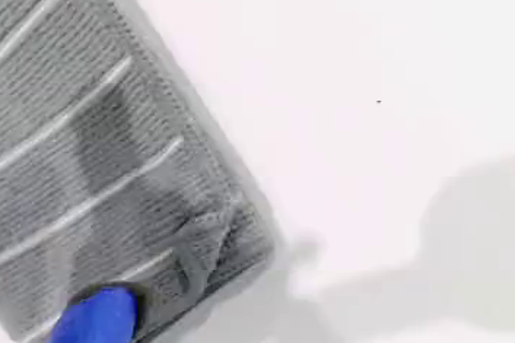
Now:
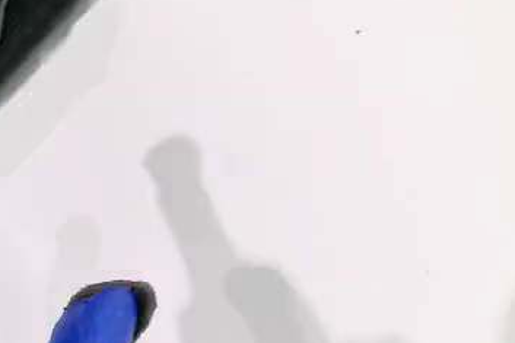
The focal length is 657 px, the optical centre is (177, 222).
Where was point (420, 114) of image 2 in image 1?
[463, 157]
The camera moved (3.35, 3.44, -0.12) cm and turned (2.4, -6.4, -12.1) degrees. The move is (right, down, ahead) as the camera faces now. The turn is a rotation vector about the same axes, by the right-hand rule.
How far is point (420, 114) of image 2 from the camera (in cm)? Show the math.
In image 1: (463, 157)
Lens distortion: small
With the camera's turn undone = (463, 157) rotated by (-2.4, 6.4, 12.1) degrees = (559, 254)
Parallax in y = 254 − 114 = 140 px
Pixels from centre = 254 − 222 = 32 px
Depth = (focal length × move down − pixels from centre × move ahead) / parallax = (657 × 3.44 − 32 × (-0.12)) / 140 = (2260.08 − (-3.84)) / 140 = 2263.92 / 140 = 16.2 cm
